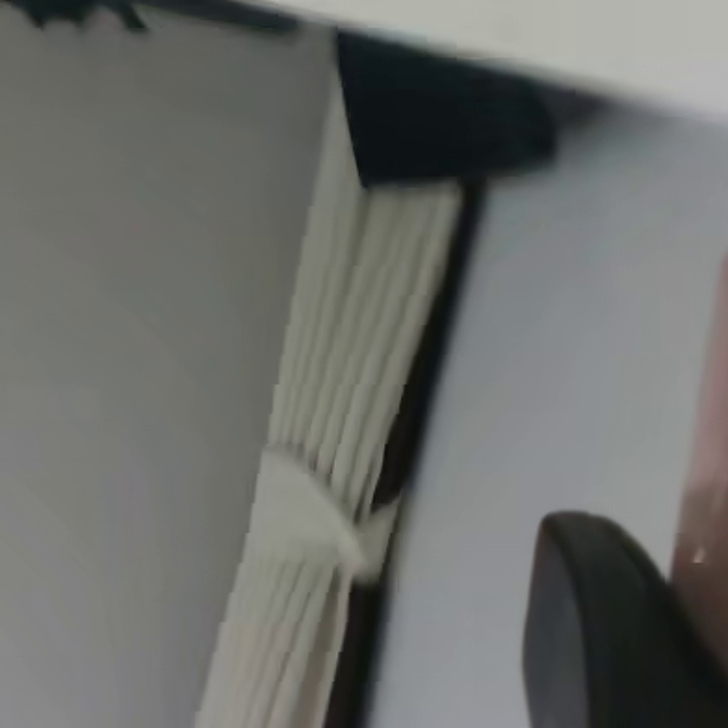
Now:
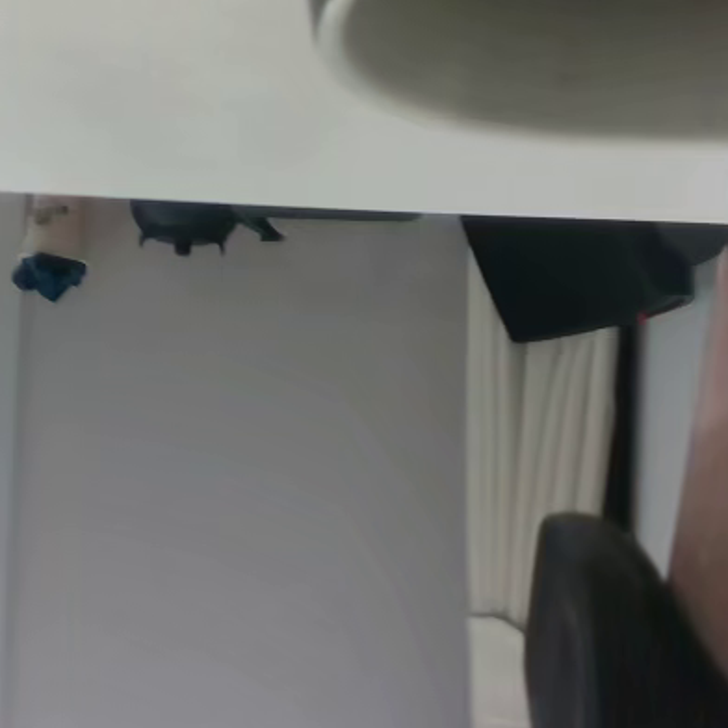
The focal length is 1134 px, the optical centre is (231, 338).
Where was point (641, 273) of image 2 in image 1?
[503, 132]
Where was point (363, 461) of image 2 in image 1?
[190, 278]
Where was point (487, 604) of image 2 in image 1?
[284, 436]
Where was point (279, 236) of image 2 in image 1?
[142, 27]
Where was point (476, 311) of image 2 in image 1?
[331, 142]
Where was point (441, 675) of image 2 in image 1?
[229, 493]
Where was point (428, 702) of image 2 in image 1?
[212, 517]
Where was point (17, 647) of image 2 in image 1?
out of view
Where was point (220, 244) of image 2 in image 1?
[77, 23]
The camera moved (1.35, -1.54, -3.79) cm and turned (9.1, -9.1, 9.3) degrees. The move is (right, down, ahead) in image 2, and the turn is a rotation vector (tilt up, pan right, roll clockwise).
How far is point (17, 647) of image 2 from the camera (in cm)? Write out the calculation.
In image 1: out of view, so can't triangulate
Depth ≈ 146.3 cm
